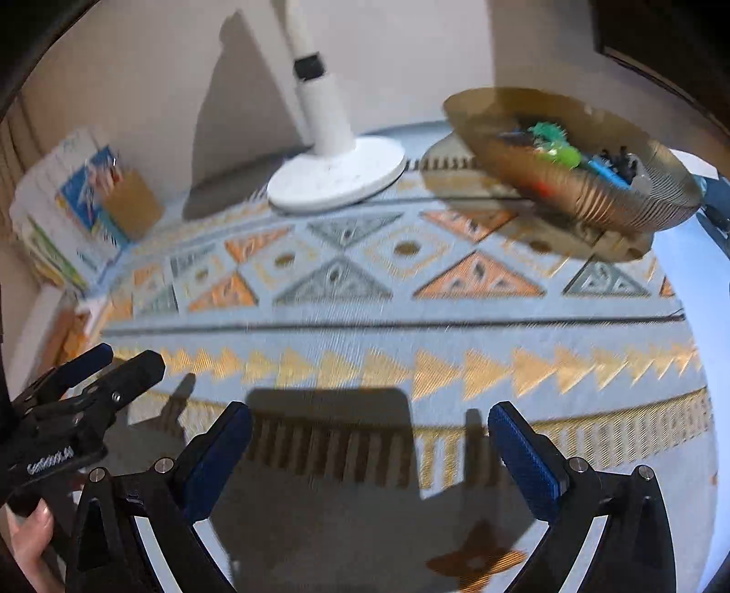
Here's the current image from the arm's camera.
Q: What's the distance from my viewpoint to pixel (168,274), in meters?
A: 0.266 meters.
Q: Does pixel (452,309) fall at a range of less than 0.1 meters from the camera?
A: Nope.
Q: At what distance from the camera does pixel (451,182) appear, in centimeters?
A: 23.6 centimeters.
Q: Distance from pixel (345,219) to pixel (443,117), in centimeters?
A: 22.0 centimeters.
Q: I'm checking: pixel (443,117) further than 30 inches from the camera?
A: Nope.
